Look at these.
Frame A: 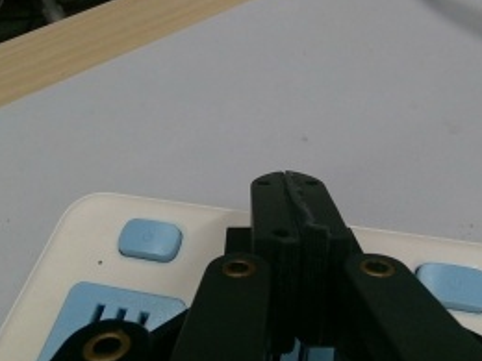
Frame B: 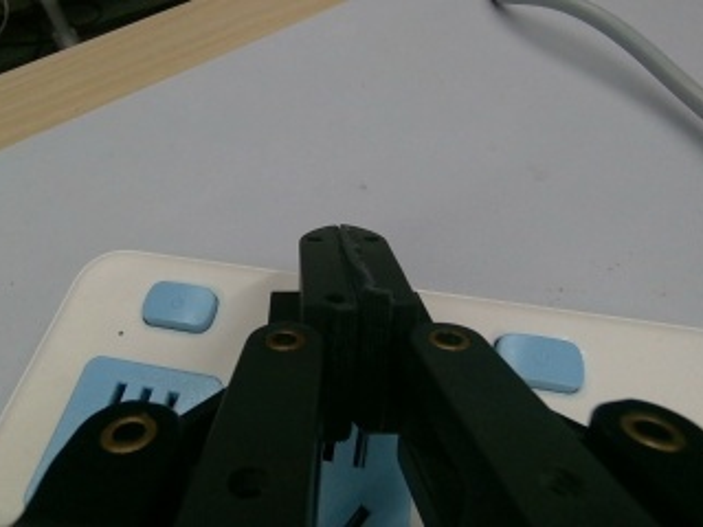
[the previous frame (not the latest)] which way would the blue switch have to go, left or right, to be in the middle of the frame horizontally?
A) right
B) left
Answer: A) right
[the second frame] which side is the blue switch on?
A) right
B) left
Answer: B) left
